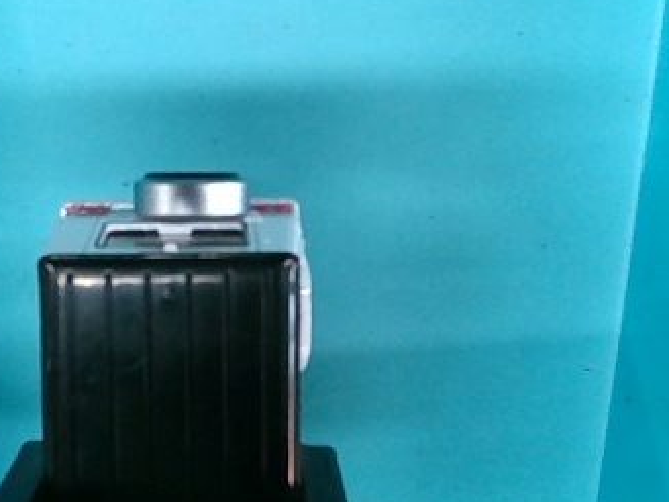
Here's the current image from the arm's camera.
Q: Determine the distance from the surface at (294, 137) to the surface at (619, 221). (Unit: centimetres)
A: 10.9 centimetres.
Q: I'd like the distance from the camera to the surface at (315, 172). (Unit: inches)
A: 9.6 inches.
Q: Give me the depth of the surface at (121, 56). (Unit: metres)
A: 0.223 metres.
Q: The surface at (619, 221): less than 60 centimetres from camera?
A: Yes.
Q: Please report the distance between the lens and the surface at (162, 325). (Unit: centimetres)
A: 13.1 centimetres.
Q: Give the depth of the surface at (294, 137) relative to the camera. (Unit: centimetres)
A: 24.0 centimetres.
